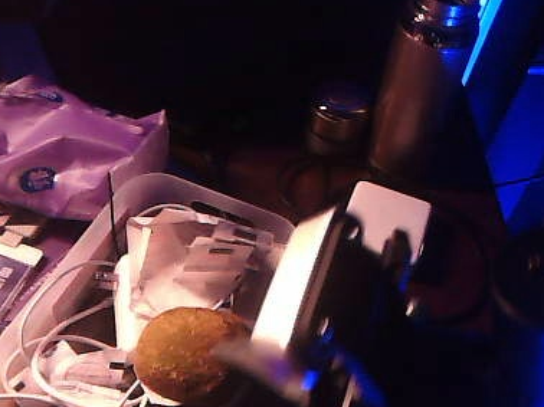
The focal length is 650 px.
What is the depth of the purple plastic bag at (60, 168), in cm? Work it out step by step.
Real span: about 9.9 cm
Opposite edges: (48, 214), (79, 99)
Apparent span = sqrt((79 - 48)^2 + (214 - 99)^2) = 119 px
Distance from the camera = focal length * real span / apparent span = 650 * 9.9 / 119 = 54.1 cm
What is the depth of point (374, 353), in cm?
32.2
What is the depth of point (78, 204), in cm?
53.4
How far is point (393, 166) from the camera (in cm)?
67.4
